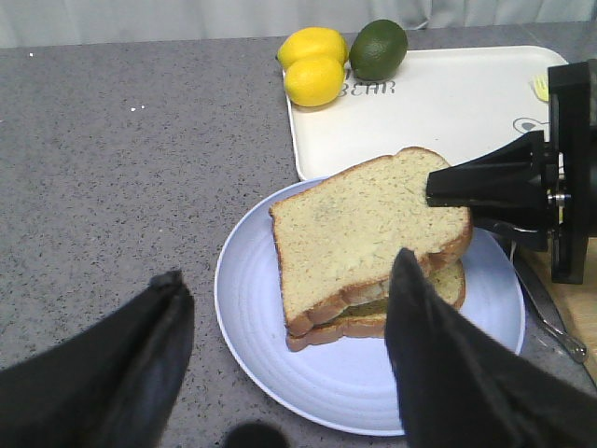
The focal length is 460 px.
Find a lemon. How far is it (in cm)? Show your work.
Position in the image: (313, 79)
Endpoints: (284, 81), (342, 81)
Apparent size = 342 − 284 = 58 px
Actual size ≈ 6.8 cm
Distance = focal length × actual size / apparent size = 460 × 6.8 / 58 = 53.9 cm
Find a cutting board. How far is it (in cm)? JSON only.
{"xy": [575, 301], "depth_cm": 34.2}
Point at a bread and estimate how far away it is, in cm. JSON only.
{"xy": [340, 231], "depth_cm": 32.6}
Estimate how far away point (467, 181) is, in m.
0.29
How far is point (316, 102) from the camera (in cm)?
52.9
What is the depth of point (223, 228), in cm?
41.8
